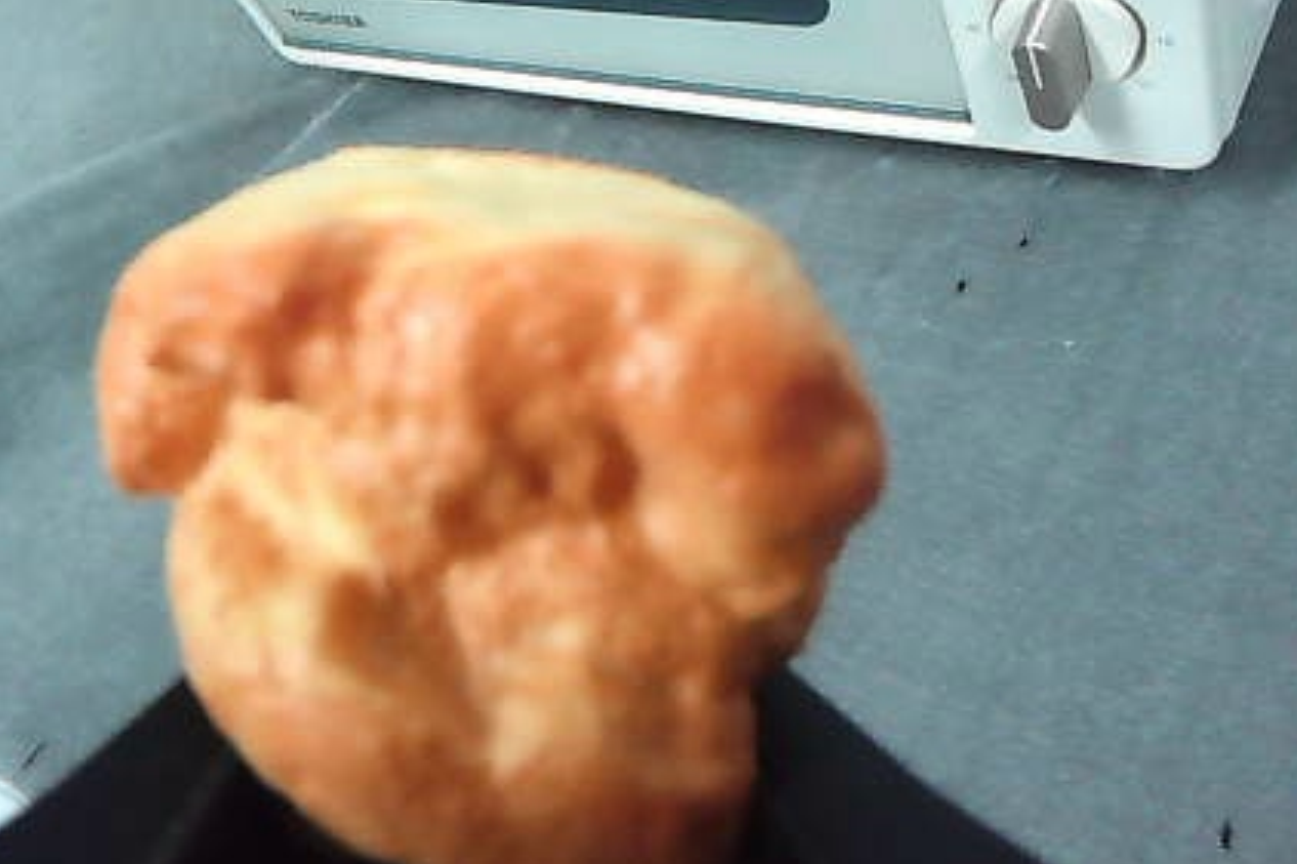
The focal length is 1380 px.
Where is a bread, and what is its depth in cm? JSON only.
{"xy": [511, 428], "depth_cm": 8.1}
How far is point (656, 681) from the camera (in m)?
0.08
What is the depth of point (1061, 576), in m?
0.35
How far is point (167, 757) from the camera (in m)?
0.09
